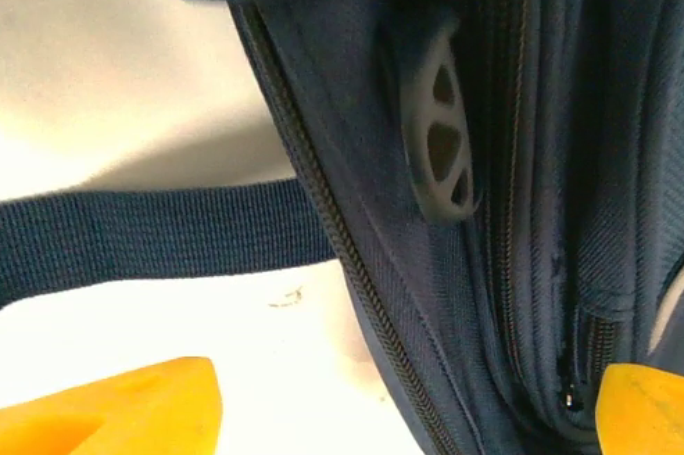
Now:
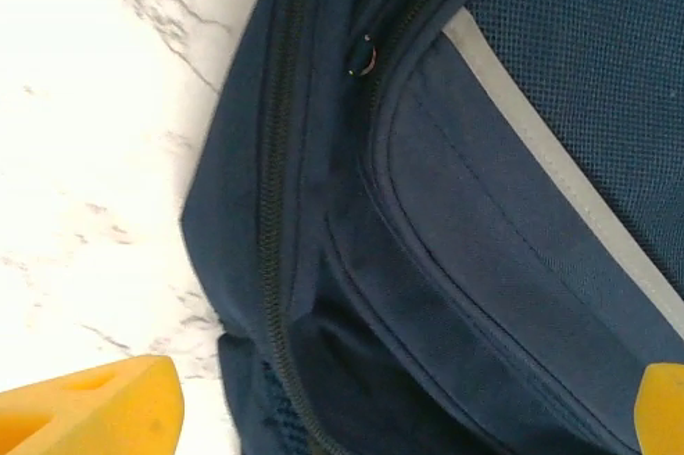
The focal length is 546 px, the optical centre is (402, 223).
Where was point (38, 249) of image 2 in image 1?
out of view
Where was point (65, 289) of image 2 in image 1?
out of view
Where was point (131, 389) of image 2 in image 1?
on the gripper
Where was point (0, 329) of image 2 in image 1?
out of view
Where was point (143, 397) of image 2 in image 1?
on the gripper
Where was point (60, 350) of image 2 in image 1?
out of view
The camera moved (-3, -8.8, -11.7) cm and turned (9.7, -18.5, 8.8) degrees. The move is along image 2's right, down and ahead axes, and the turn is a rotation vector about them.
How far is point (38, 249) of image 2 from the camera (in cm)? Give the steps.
Match in image 1: out of view, so can't triangulate
Depth by eye ≈ 18.4 cm
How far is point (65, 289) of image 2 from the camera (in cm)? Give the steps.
Match in image 1: out of view, so can't triangulate
Depth by eye ≈ 18.9 cm
